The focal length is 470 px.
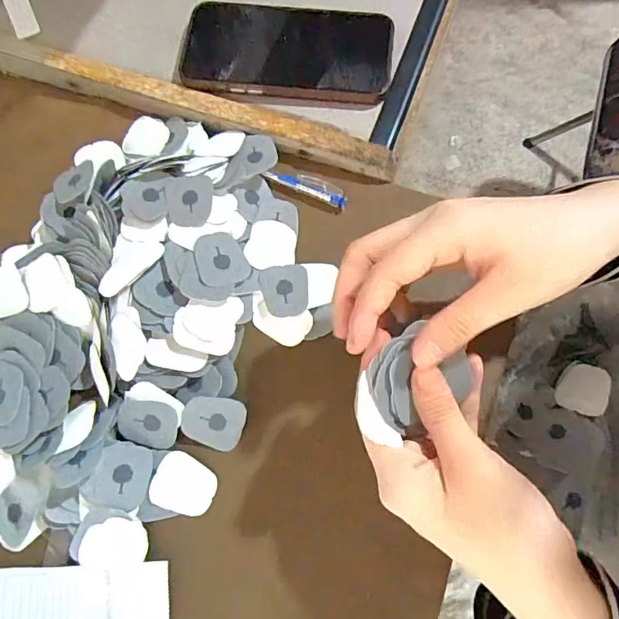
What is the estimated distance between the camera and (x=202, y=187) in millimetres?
327

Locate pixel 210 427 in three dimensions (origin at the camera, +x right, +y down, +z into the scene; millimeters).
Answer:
(-64, 76, 302)

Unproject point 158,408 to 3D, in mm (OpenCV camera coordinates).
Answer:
(-97, 63, 299)

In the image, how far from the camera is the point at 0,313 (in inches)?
12.31

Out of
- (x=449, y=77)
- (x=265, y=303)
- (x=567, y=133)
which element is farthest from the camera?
(x=449, y=77)

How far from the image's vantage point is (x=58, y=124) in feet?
1.251

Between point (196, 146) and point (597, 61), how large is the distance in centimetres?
132.5

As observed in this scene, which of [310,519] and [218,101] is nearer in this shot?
[310,519]

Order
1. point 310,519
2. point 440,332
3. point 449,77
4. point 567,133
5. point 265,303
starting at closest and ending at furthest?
point 440,332, point 310,519, point 265,303, point 567,133, point 449,77

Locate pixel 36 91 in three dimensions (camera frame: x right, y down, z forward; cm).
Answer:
(-22.8, -18.2, 39.0)

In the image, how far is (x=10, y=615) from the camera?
0.918 ft

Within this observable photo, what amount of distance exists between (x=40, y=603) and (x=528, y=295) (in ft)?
1.075

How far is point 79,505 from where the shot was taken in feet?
0.940

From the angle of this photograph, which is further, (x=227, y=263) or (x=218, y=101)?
(x=218, y=101)

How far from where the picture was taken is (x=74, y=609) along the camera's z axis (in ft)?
0.915

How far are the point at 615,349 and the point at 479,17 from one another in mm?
1264

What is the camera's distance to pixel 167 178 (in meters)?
0.331

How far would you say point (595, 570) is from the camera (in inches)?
8.83

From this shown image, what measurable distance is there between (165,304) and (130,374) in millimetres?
49

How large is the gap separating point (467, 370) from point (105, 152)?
0.984 ft

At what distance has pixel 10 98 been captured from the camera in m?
0.380

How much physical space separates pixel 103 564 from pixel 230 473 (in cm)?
9.0

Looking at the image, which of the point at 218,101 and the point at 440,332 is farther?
the point at 218,101
